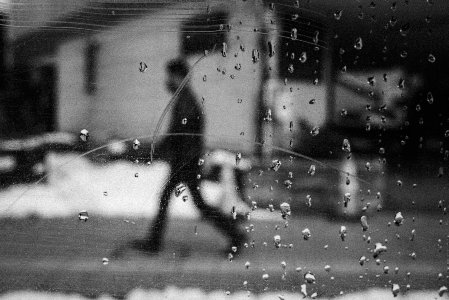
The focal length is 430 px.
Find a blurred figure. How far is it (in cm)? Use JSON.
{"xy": [186, 162], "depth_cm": 380.0}
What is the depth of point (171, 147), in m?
3.791
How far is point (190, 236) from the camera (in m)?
3.783
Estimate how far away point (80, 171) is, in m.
3.785
